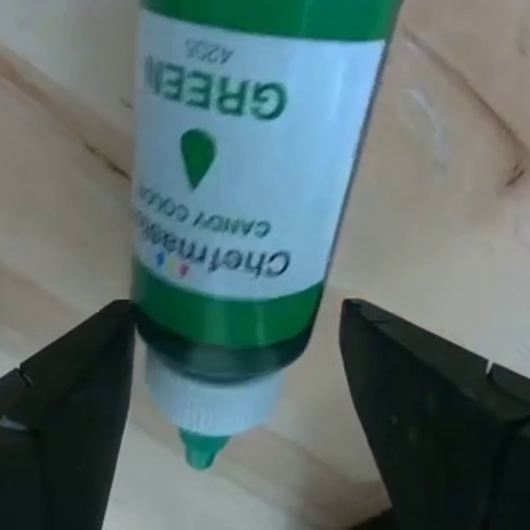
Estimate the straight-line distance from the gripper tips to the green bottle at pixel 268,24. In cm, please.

About 6.6 cm.

